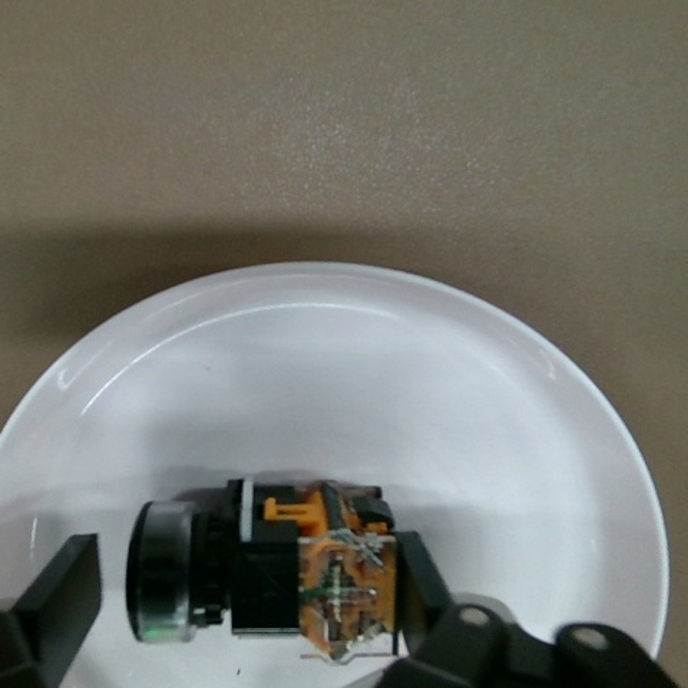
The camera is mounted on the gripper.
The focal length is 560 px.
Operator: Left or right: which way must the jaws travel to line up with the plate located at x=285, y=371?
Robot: right
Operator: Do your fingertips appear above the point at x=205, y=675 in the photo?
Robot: yes
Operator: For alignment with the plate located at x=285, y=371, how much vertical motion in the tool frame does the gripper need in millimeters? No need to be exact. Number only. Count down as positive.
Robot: -54
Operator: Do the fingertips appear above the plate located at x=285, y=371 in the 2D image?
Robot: no
